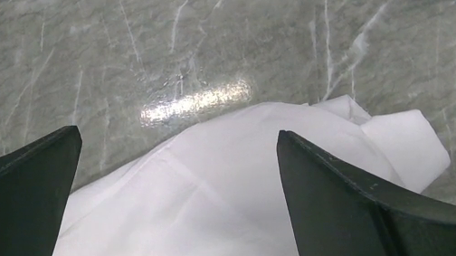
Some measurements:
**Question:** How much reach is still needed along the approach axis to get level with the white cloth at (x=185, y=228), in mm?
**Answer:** about 19 mm

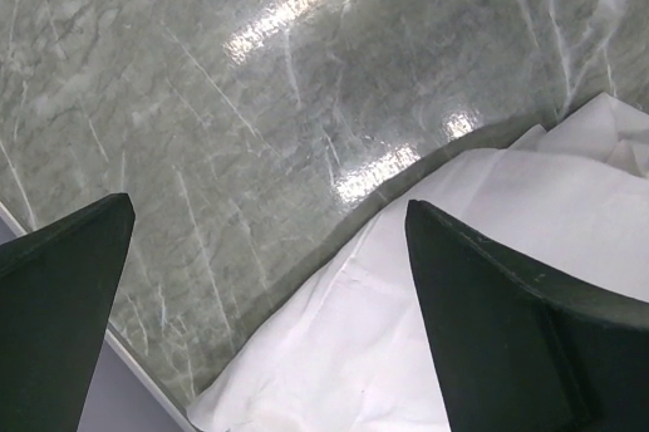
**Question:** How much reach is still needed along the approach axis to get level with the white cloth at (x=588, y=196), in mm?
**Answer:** about 51 mm

